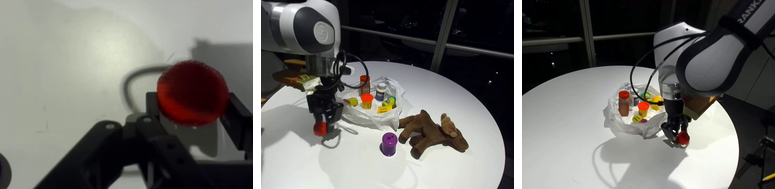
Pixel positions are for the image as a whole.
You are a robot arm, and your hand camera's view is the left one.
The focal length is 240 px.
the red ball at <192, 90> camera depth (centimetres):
14.7
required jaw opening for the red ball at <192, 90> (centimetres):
4.3
